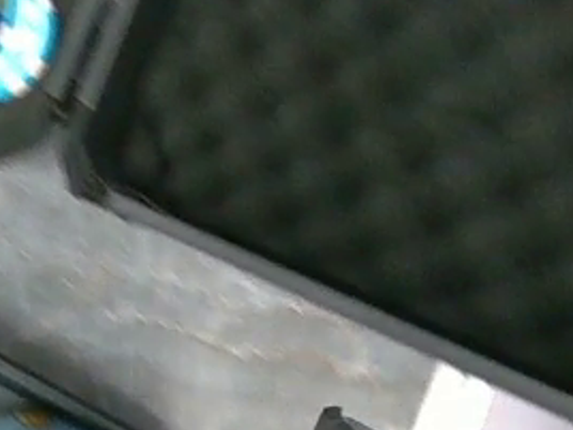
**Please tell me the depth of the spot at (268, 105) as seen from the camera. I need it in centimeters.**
approximately 28.2 cm

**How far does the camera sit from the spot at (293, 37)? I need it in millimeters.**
approximately 283 mm

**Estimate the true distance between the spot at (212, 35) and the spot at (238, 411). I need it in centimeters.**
approximately 14.8 cm

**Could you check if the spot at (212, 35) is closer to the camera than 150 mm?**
no

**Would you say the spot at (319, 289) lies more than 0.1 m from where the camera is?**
yes

